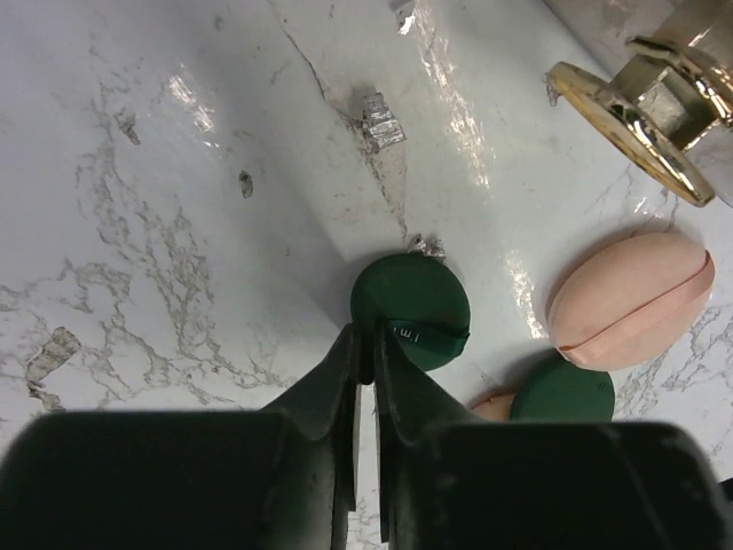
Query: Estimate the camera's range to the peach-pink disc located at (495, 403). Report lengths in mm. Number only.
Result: 183
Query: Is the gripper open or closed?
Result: Closed or nearly closed
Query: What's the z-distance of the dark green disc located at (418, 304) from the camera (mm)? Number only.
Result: 139
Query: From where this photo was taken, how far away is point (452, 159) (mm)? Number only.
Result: 123
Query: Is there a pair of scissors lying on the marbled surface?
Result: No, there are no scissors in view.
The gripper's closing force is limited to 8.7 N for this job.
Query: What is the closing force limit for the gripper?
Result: 8.7 N
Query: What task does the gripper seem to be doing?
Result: It seems to be picking up a round, dark green puff by its strap.
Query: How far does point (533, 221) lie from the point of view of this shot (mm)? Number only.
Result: 140
